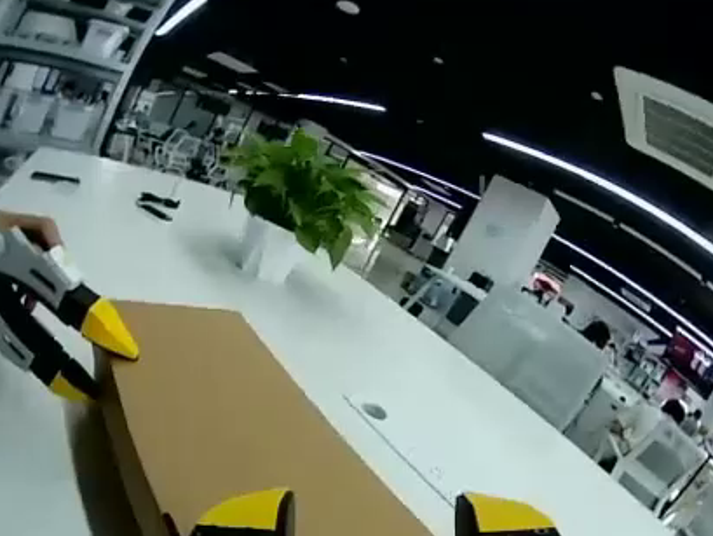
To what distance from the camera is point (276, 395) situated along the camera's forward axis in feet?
0.88

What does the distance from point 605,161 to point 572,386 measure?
3.20 metres

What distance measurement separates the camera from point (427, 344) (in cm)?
92.0

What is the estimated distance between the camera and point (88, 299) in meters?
0.20

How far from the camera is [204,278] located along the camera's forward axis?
651 mm

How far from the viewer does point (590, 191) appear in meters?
3.98

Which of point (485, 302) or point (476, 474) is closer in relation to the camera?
point (476, 474)

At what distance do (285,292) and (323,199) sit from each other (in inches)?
8.47

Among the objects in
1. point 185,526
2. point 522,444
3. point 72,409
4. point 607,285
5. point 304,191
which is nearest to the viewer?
point 185,526

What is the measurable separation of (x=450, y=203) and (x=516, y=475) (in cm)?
519.7

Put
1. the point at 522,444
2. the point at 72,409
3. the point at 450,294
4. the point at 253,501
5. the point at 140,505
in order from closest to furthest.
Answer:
the point at 253,501 → the point at 140,505 → the point at 72,409 → the point at 522,444 → the point at 450,294

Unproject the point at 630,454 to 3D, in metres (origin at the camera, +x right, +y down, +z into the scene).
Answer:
(1.579, 0.977, 1.441)

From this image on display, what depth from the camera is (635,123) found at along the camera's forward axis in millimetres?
1876

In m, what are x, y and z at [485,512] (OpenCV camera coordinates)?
(0.038, 0.068, 0.083)

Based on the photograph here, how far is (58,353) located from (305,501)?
21.3 cm

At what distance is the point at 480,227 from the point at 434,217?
729 mm

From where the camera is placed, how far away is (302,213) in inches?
29.12

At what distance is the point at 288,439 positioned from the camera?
0.737ft

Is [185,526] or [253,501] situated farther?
[185,526]

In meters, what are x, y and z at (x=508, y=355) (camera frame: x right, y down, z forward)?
(0.442, 0.241, 0.976)

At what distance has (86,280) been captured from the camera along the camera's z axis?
432 millimetres

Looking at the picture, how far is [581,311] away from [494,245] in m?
1.90

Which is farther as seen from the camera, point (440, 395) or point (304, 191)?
point (304, 191)
